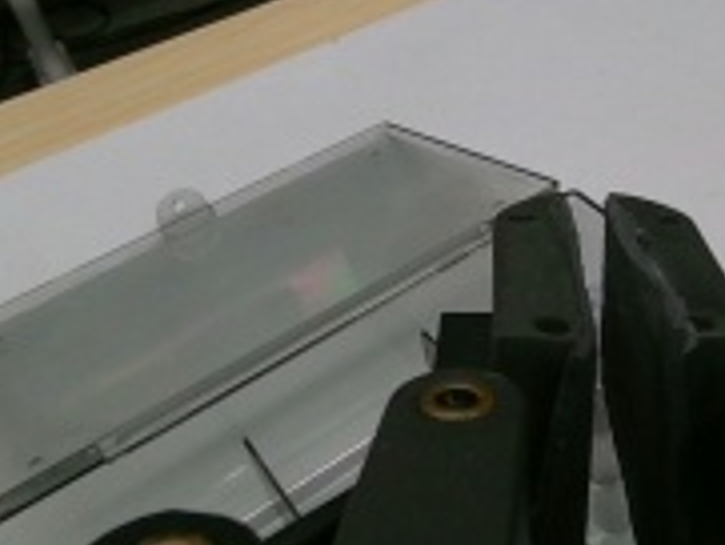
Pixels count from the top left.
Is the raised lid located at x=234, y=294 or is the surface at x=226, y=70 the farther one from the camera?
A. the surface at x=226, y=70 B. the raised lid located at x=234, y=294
A. the surface at x=226, y=70
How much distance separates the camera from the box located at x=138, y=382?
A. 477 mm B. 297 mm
B. 297 mm
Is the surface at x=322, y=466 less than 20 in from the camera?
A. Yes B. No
A. Yes
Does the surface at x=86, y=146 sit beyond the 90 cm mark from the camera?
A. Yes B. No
B. No
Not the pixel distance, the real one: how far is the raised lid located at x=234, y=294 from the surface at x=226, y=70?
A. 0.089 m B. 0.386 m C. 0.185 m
C. 0.185 m
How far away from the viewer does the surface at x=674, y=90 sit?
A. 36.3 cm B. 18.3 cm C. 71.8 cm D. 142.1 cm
A. 36.3 cm
